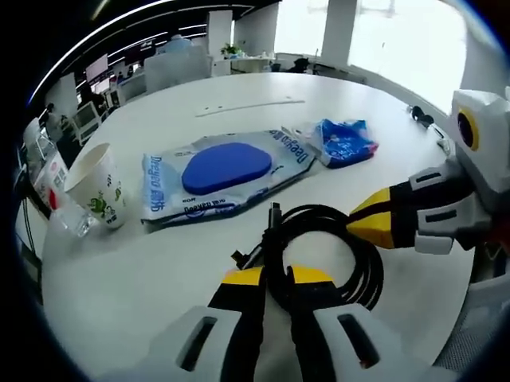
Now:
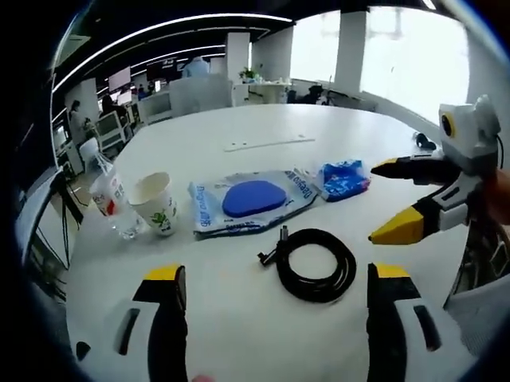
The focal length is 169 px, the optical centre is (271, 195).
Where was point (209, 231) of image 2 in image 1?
[162, 219]
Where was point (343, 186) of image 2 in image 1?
[347, 149]
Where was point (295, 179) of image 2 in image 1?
[283, 139]
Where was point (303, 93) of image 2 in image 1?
[288, 66]
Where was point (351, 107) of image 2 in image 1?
[339, 77]
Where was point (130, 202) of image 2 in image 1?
[65, 189]
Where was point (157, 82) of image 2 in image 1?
[135, 66]
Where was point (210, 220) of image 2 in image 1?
[164, 201]
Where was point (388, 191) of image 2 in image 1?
[396, 159]
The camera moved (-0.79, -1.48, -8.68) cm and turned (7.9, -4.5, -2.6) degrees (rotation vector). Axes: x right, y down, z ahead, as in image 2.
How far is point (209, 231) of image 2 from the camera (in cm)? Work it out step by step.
In image 1: (162, 219)
Lens distortion: too large to triangulate
Depth by eye: about 23.2 cm
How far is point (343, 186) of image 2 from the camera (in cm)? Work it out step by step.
In image 1: (347, 149)
Lens distortion: too large to triangulate
Depth by eye: about 32.0 cm
